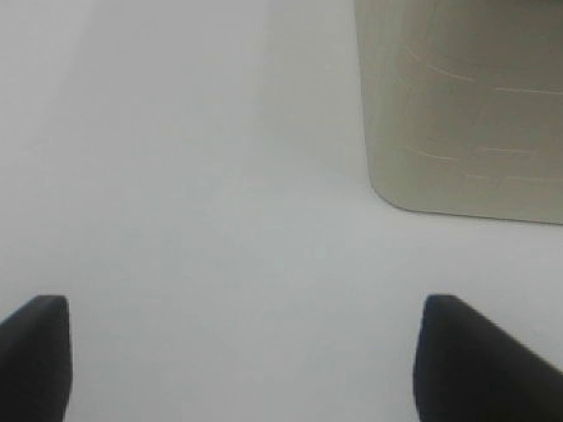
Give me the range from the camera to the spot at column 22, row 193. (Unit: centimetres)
41.7 cm
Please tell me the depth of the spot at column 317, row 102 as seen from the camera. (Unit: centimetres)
50.3 cm
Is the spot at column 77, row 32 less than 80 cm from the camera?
yes
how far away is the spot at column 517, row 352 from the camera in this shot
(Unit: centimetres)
10.0 cm
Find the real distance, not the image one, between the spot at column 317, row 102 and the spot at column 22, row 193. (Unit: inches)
9.1 in
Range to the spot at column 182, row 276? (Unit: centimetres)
39.6 cm
